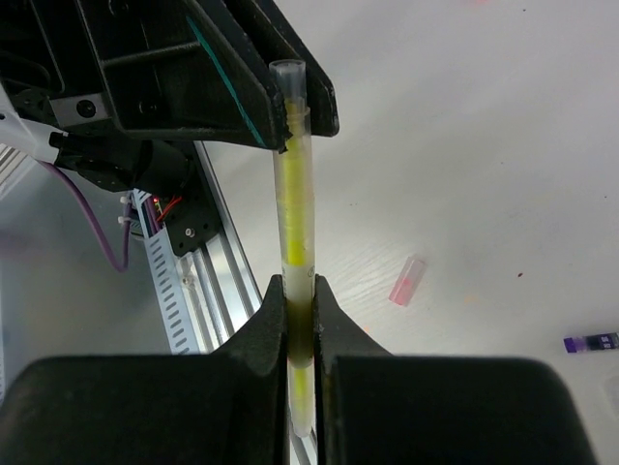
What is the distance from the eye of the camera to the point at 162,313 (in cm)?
43.6

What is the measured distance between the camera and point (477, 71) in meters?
0.32

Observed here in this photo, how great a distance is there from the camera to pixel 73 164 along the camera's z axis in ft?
1.10

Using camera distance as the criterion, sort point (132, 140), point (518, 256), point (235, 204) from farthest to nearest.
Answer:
point (235, 204), point (132, 140), point (518, 256)

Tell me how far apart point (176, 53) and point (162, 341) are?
0.39 metres

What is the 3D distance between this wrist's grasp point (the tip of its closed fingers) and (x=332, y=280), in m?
0.20

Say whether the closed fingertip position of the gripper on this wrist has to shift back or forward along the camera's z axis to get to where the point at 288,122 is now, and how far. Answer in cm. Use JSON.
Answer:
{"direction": "back", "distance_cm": 6.1}

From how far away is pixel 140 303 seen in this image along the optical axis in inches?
18.02

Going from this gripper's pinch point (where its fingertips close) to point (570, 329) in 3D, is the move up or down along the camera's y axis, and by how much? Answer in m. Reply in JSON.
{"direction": "down", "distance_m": 0.043}

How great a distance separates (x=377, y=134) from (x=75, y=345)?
472mm

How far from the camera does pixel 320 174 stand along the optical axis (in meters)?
0.37

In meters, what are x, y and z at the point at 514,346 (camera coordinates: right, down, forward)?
(0.144, 0.079, 0.262)

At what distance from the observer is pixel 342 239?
13.54 inches

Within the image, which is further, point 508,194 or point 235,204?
point 235,204

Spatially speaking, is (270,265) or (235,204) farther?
(235,204)

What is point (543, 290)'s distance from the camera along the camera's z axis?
26.1 cm

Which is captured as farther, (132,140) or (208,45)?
(132,140)

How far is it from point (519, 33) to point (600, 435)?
11.66 inches

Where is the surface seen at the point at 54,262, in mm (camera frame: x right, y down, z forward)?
(-385, 43, 569)

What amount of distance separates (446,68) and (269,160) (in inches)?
7.56

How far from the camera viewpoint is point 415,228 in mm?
314

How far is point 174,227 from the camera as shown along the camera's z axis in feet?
1.44

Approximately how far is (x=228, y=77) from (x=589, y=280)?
0.27 metres

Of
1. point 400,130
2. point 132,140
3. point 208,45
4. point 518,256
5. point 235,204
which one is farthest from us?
point 235,204

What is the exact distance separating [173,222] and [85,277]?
189 mm

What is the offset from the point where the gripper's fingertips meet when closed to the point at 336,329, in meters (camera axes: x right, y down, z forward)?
(0.009, 0.003, -0.055)

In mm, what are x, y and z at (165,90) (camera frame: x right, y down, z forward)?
(-47, -48, 126)
